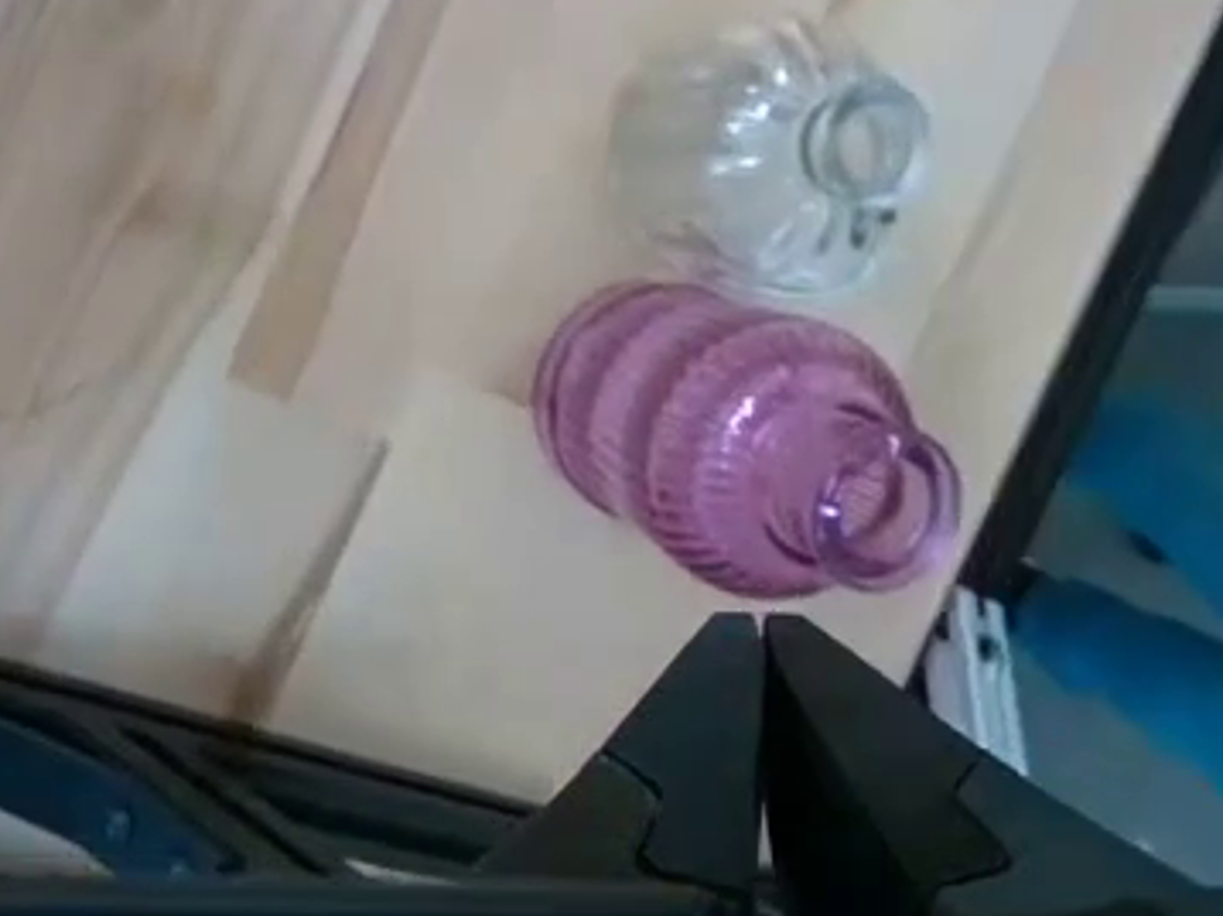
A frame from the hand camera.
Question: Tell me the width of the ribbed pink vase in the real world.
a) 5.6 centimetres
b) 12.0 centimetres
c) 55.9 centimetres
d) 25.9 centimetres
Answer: a)

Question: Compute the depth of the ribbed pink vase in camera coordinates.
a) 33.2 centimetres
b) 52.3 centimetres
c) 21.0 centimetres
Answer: c)

